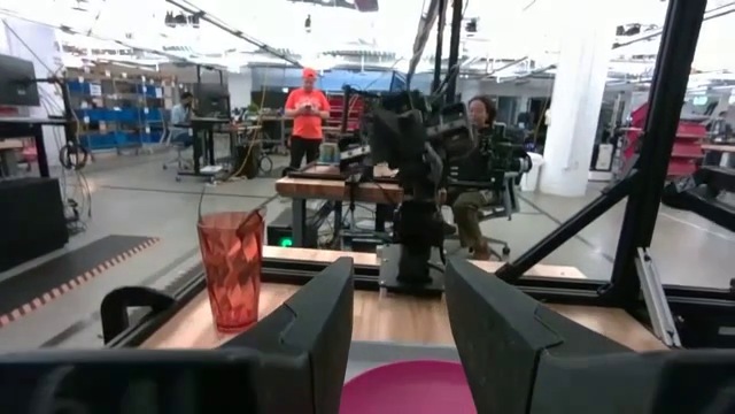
<question>Is pixel column 411, row 156 nearer the camera than pixel column 626, row 179 is? True or false?</question>
<answer>true</answer>
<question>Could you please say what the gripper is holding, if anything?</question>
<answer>Nothing, as far as visible</answer>
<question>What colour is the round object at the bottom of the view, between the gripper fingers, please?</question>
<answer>Pink or magenta</answer>
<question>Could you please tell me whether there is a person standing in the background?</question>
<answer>Yes, a person is standing in the background.</answer>
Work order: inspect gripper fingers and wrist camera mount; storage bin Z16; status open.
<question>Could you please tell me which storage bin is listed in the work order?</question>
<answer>Z16</answer>
